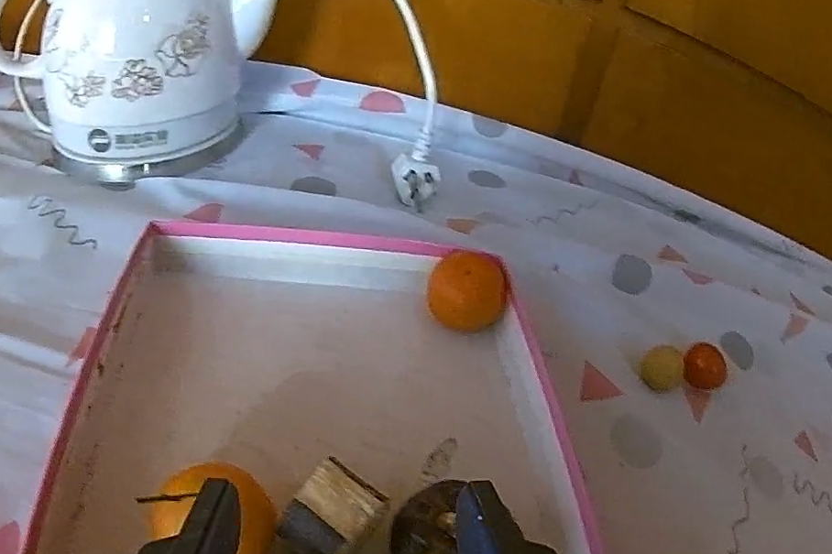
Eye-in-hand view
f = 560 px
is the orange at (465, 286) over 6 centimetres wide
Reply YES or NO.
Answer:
NO.
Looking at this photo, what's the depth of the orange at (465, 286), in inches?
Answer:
10.4 inches.
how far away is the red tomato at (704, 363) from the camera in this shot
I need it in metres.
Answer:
0.286 metres.
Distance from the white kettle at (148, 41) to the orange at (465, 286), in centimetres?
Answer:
24.0 centimetres.
